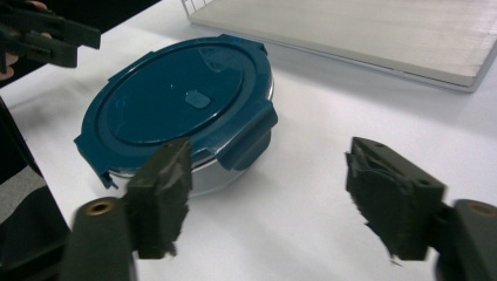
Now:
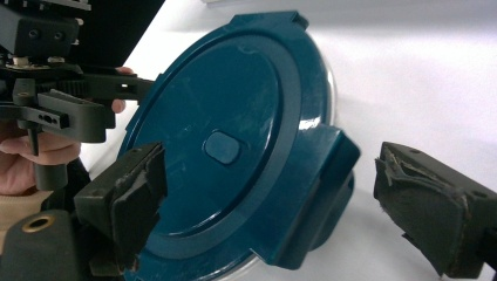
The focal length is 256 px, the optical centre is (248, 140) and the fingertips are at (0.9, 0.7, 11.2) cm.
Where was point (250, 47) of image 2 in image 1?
[229, 54]
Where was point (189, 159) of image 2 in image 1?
[171, 104]
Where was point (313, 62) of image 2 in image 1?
[266, 72]
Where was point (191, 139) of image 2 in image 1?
[175, 93]
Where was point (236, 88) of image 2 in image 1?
[214, 73]
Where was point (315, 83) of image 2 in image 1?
[266, 82]
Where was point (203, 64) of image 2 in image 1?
[192, 54]
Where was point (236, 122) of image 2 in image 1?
[210, 89]
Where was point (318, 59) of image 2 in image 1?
[269, 72]
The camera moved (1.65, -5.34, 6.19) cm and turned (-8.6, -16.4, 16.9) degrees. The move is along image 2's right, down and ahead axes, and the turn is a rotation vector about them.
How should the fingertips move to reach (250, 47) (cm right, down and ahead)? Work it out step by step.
Match in image 1: (229, 54)
Lens distortion: small
Corrected for the turn = (229, 54) rotated by (8.6, 16.4, -16.9) degrees = (271, 7)
Shift in y = 7 - 47 = -40 px
Pixels from centre = 7 - 140 = -133 px
Depth = (focal length · move down - pixels from centre · move ahead) / shift = (256 · (-5.34) - (-133) · 6.19) / (-40) = (-1367.04 - (-823.27)) / (-40) = -543.77 / (-40) = 13.6 cm
Right of the camera = (x - centre x) · depth / focal length = (250 - 248) · 13.6 / 256 = 0.1 cm
Down from the camera = (y - centre y) · depth / focal length = (47 - 140) · 13.6 / 256 = -4.9 cm
From the fingertips = (right, down, depth) - fingertips = (0.1, -4.9, 13.6) - (0.9, 0.7, 11.2) = (-0.8, -5.6, 2.4) cm
Between the fingers? no
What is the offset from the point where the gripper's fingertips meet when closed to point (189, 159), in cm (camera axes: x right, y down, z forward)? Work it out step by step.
Match in image 1: (171, 104)
Lens distortion: small
Corrected for the turn = (171, 104) rotated by (8.6, 16.4, -16.9) degrees = (232, 80)
Shift in y = 80 - 159 = -79 px
Pixels from centre = 80 - 140 = -60 px
Depth = (focal length · move down - pixels from centre · move ahead) / shift = (256 · (-5.34) - (-60) · 6.19) / (-79) = (-1367.04 - (-371.4)) / (-79) = -995.64 / (-79) = 12.6 cm
Right of the camera = (x - centre x) · depth / focal length = (189 - 248) · 12.6 / 256 = -2.9 cm
Down from the camera = (y - centre y) · depth / focal length = (159 - 140) · 12.6 / 256 = 0.9 cm
From the fingertips = (right, down, depth) - fingertips = (-2.9, 0.9, 12.6) - (0.9, 0.7, 11.2) = (-3.8, 0.2, 1.4) cm
Between the fingers? maybe
